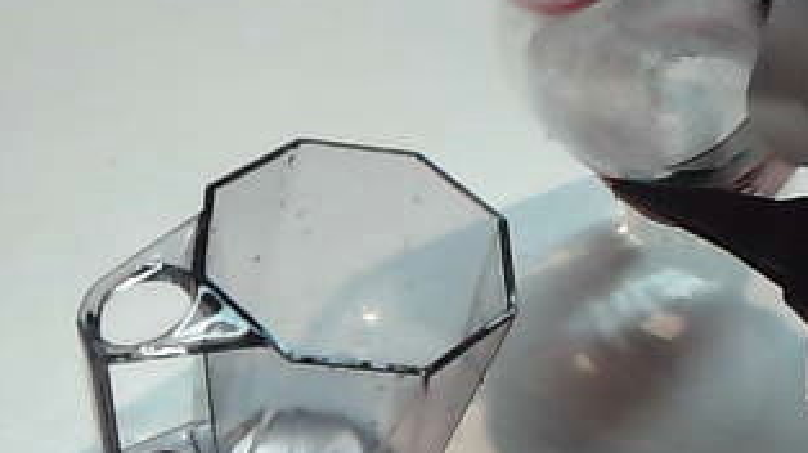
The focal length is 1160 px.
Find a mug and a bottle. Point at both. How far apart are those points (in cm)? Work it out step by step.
Mug: pixel (340, 271), depth ~ 32.3 cm
Bottle: pixel (634, 27), depth ~ 28.5 cm
Offset across the image ~ 9.0 cm
Depth offset = 32.3 - 28.5 = 3.8 cm
Total distance = sqrt(offset across the image**2 + depth offset**2) = sqrt(9.0**2 + 3.8**2) = 9.8 cm
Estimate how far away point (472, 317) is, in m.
0.30
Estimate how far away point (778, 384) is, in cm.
41.9
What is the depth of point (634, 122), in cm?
29.8
